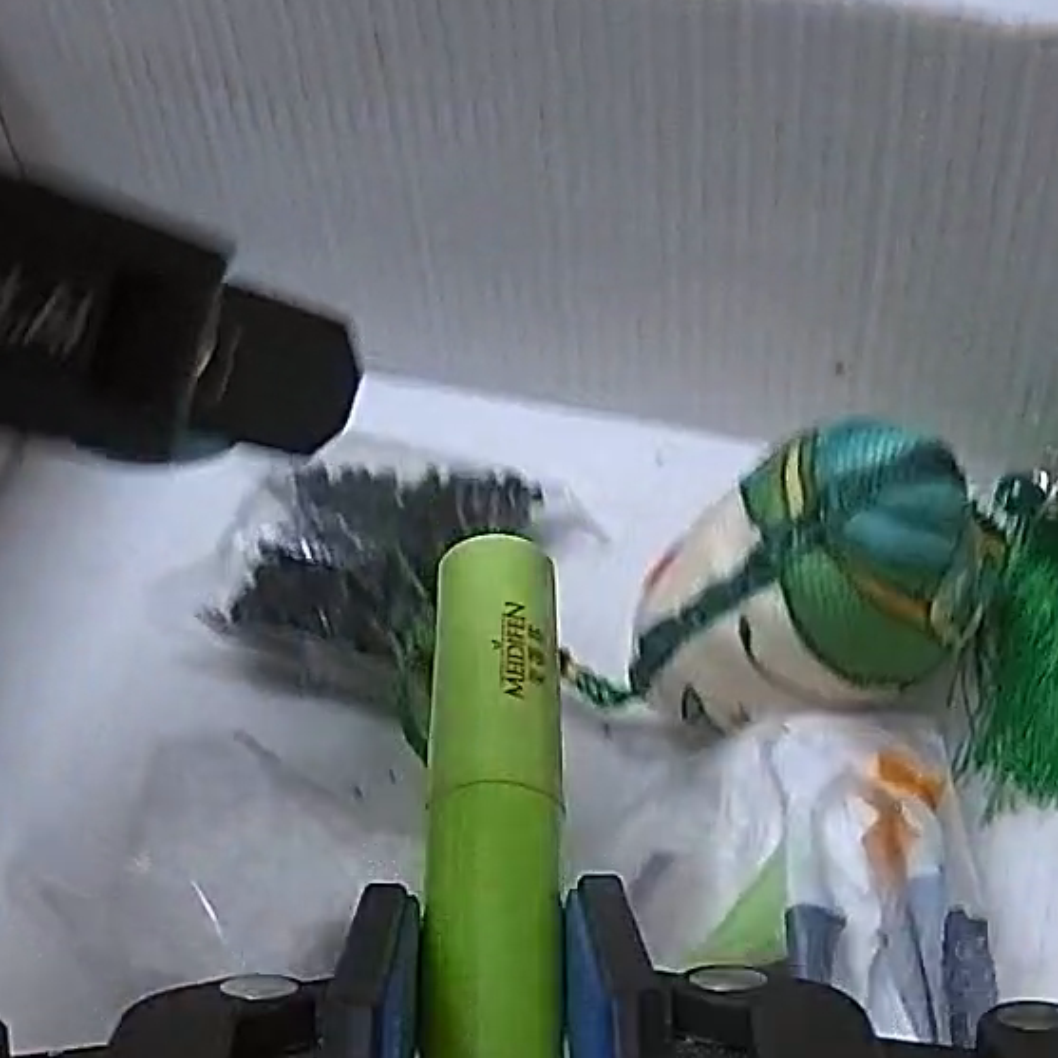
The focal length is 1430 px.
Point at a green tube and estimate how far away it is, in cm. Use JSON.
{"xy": [494, 832], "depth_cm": 14.6}
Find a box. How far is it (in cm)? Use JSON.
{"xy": [694, 206], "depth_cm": 24.9}
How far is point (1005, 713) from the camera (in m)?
0.245
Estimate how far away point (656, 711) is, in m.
0.238
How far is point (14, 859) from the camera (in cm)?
25.6
